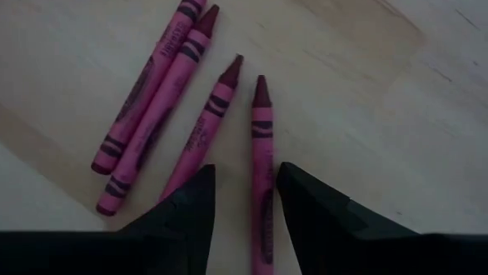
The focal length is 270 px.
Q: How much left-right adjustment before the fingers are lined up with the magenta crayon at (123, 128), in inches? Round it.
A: 2 inches to the left
